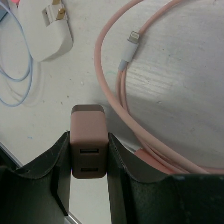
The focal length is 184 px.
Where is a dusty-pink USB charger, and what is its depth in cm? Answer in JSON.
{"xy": [87, 140], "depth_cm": 12.0}
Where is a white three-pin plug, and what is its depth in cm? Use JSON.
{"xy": [47, 32], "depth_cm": 17.2}
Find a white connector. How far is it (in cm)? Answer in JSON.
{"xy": [129, 51], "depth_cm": 13.7}
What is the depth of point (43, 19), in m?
0.170
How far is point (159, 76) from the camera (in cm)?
13.0
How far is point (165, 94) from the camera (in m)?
0.131
